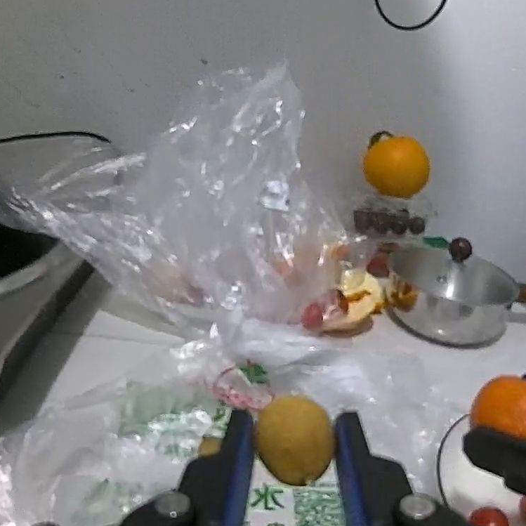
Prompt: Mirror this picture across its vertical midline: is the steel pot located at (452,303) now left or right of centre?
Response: Left

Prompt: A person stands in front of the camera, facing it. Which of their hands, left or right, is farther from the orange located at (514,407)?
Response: Right

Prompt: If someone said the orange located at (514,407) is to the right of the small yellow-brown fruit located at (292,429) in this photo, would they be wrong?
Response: No

